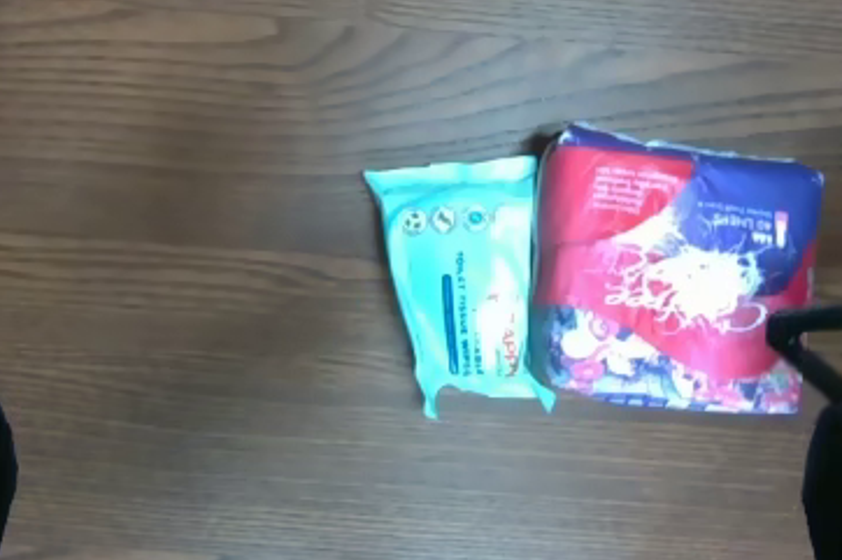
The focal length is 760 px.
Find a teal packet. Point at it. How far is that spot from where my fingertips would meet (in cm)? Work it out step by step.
Where the fingertips would meet: at (389, 445), depth ≈ 9.5 cm
Teal packet: at (457, 207), depth ≈ 37.7 cm
Forward = object depth - fingertip depth = 37.7 - 9.5 = 28.2 cm
Right of the fingertips ≈ 3.1 cm
Down from the fingertips ≈ -1.9 cm
Straight-line distance = sqrt(forward^2 + right^2 + down^2) = sqrt(28.2^2 + 3.1^2 + (-1.9)^2) = 28.4 cm
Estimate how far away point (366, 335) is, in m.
0.400
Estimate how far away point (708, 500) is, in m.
0.408
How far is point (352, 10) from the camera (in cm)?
40.3
